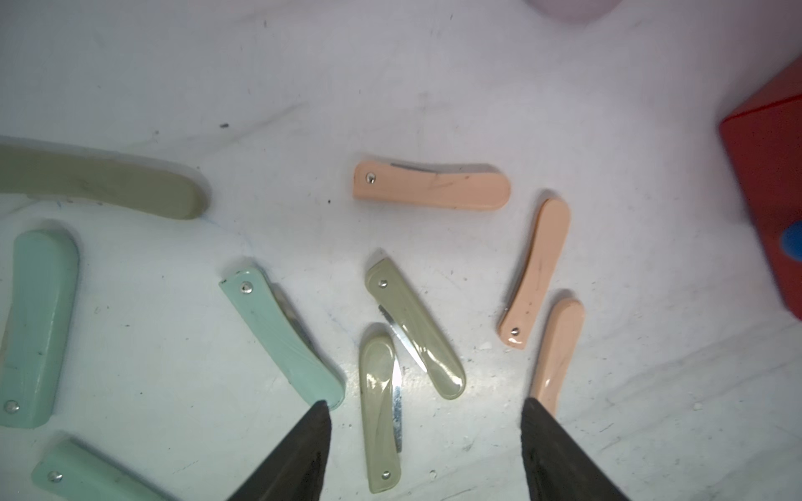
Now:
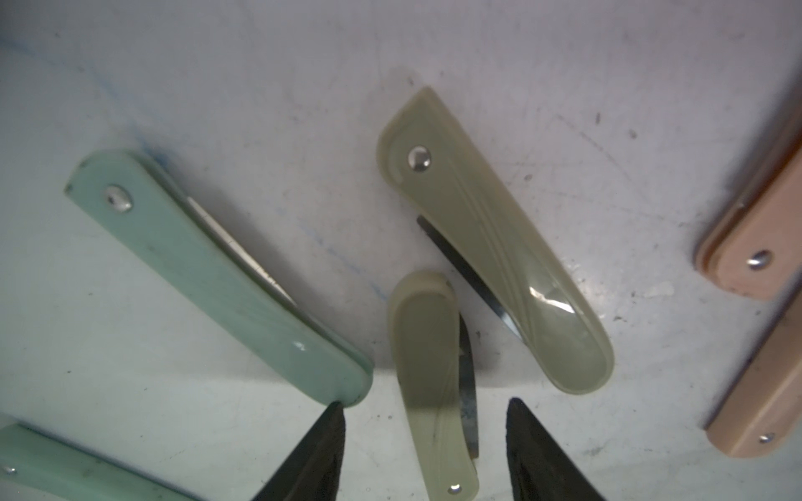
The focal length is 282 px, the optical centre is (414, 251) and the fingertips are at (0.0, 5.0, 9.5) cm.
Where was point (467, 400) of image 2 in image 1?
[396, 409]
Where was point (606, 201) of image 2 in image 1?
[458, 304]
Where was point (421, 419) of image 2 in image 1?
[370, 417]
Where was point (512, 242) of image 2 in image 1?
[419, 320]
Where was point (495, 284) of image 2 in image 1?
[413, 339]
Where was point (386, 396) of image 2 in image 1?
[350, 409]
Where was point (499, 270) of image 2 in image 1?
[413, 332]
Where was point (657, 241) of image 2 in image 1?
[481, 322]
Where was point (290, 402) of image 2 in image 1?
[288, 415]
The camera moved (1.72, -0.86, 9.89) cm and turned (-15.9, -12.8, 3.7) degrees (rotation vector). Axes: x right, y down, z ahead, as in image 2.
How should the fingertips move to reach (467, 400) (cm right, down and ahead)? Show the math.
Same point in image 1: (396, 409)
Lens distortion: small, but non-square pixels can throw off triangulation
Depth by eye ≈ 10.3 cm
Right of the camera ≈ 1.9 cm
Down from the camera ≈ 5.1 cm
Offset = (right, down, depth) - fingertips = (1.9, 5.1, 10.3) - (0.0, 5.0, 9.5) = (1.9, 0.1, 0.8) cm
Between the fingers? maybe
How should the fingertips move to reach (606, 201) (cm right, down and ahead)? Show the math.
Same point in image 1: (458, 304)
Lens distortion: small
Corrected for the turn = (458, 304) rotated by (15.9, 12.8, -3.7) degrees = (526, 220)
Parallax in x = 526 - 606 = -80 px
Pixels from centre = 526 - 414 = 112 px
Depth = (focal length · move right - pixels from centre · move ahead) / parallax = (282 · 1.72 - 112 · 9.89) / (-80) = (485.04 - 1107.68) / (-80) = -622.64 / (-80) = 7.8 cm
Right of the camera = (x - centre x) · depth / focal length = (606 - 414) · 7.8 / 282 = 5.3 cm
Down from the camera = (y - centre y) · depth / focal length = (201 - 251) · 7.8 / 282 = -1.4 cm
Offset = (right, down, depth) - fingertips = (5.3, -1.4, 7.8) - (0.0, 5.0, 9.5) = (5.3, -6.4, -1.7) cm
Between the fingers? no
